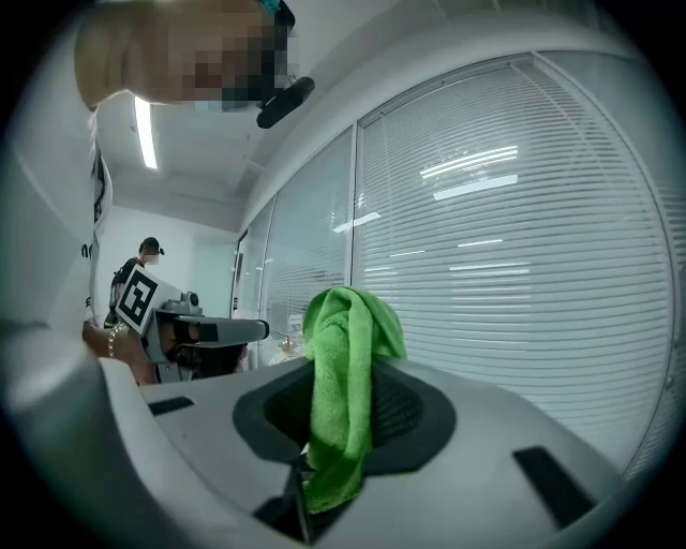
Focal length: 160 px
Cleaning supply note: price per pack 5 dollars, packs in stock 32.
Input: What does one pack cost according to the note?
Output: One pack costs 5 dollars.
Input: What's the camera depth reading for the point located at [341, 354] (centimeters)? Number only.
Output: 9.0
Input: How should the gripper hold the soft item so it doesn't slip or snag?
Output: It should pinch a thick fold of the fabric firmly and lift slowly, keeping the loose end clear of the jaws.
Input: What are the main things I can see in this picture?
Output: There are two people wearing caps, windows with blinds, ceiling lights, a black-and-white square marker, and a green towel held by a gripper.
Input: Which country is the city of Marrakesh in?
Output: Morocco
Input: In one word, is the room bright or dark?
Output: Bright
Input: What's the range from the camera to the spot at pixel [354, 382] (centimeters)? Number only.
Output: 8.1
